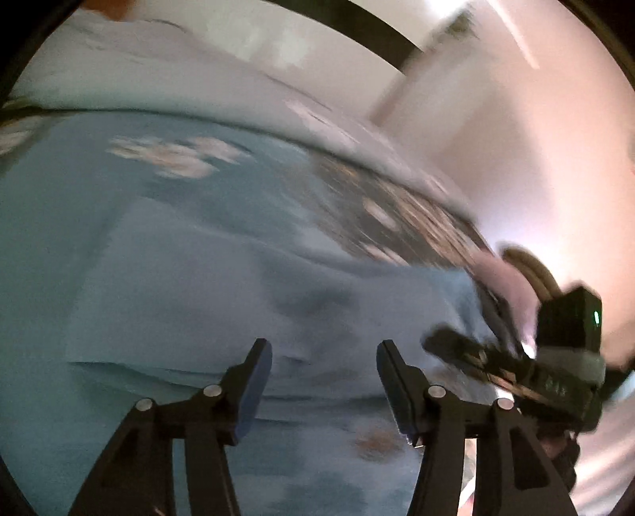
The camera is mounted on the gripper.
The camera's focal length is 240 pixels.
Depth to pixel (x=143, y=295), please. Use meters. Around 0.14 meters
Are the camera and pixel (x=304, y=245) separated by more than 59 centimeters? No
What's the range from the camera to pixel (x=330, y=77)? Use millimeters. Around 1270 millimeters
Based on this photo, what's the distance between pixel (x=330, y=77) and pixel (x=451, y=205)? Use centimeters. Around 128 centimeters
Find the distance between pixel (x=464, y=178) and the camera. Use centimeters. Around 190 centimeters
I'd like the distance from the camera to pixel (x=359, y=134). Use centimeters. Around 65 centimeters
